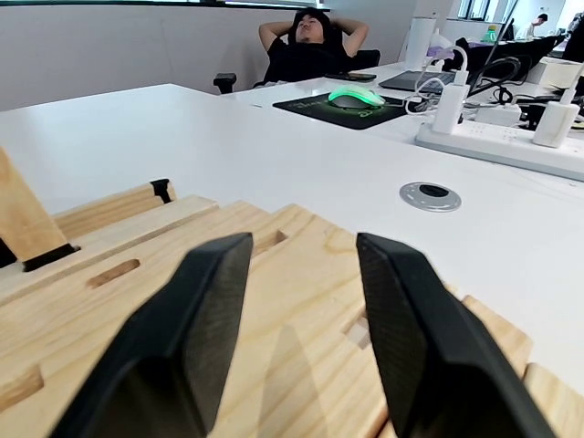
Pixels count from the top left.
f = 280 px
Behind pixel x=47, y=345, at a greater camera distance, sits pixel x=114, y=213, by 4.2 in.
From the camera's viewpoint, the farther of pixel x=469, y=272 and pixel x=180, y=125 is pixel x=180, y=125.
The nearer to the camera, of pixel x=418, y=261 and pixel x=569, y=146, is pixel x=418, y=261.
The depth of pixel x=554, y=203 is 11.2 in.
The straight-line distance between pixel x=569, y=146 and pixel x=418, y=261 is 17.0 in.
